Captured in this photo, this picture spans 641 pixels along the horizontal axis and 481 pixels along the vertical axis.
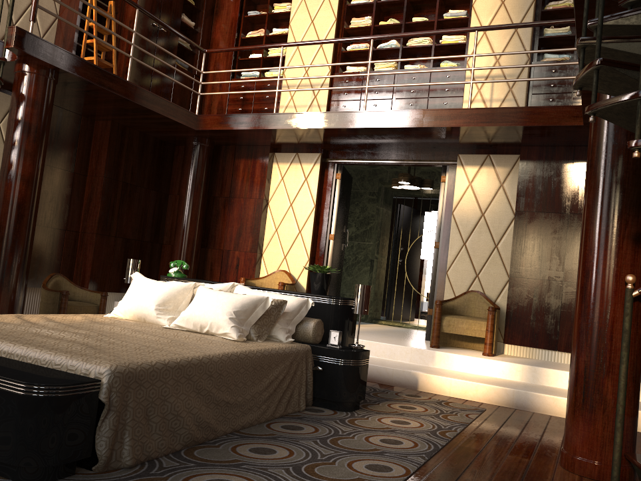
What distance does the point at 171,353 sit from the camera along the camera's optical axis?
2.47 meters

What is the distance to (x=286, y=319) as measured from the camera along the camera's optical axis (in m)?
3.56

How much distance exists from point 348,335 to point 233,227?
10.5ft

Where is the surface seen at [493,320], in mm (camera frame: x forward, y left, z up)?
(5029, -1477, -681)

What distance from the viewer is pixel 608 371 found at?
2696 mm

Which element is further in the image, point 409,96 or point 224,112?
point 224,112

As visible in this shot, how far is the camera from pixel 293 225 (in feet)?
21.4

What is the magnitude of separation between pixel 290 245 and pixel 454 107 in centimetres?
225

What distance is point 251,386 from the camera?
2.89 meters

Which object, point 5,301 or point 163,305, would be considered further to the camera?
point 5,301

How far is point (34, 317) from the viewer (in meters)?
3.18

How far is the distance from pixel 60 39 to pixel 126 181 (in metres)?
1.56

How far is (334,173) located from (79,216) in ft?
9.13

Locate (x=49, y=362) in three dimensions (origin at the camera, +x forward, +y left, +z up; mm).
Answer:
(2177, 1001, -452)

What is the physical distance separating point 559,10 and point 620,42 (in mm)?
3867

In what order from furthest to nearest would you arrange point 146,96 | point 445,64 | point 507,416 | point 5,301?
point 445,64 → point 146,96 → point 5,301 → point 507,416

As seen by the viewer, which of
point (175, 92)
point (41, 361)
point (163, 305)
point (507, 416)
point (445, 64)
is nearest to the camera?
point (41, 361)

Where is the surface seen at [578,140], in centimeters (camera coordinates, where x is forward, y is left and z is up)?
(508, -222, 86)

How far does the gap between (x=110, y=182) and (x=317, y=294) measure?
11.2ft

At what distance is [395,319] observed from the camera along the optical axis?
7.88 metres

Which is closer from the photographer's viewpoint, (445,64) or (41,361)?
(41,361)

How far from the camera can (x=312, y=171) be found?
21.3 feet

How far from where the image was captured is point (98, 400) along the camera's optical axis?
2078 mm
